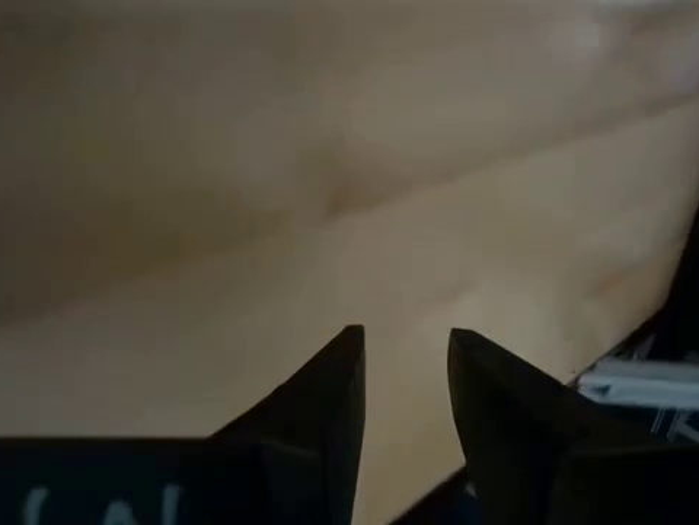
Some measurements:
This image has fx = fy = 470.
From this vantage point, how far off is the spot at x=392, y=226? Answer in a sentence. That's 13.7 centimeters.
Under 6 centimeters from the camera, the spot at x=358, y=302? Reply YES or NO. NO
Next, the distance between the spot at x=358, y=302 and the spot at x=91, y=347. Tell me briefly. Around 7.0 centimeters.
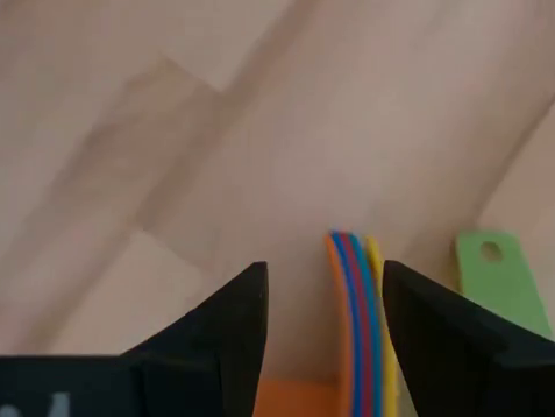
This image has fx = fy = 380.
From this vantage point, how far off is the spot at x=125, y=235? Answer in a sentence. That's 18.4 centimeters.
Under 10 centimeters from the camera, the spot at x=191, y=75? Reply YES or NO. NO
Next, the distance between the spot at x=499, y=57 and the spot at x=118, y=72. Tell me briefly. Around 18.9 centimeters.
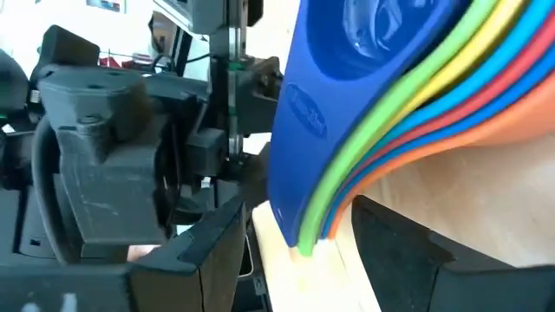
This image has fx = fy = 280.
From this vantage point, how far off is the spot at x=213, y=185? Answer in a sentence. That's 15.5 centimeters.
Under 20 centimeters from the camera, the spot at x=156, y=192? Reply YES or NO. YES
Next, the distance between the spot at x=156, y=192 and the spot at x=492, y=237. Tell me briefly. Around 13.3 centimeters.
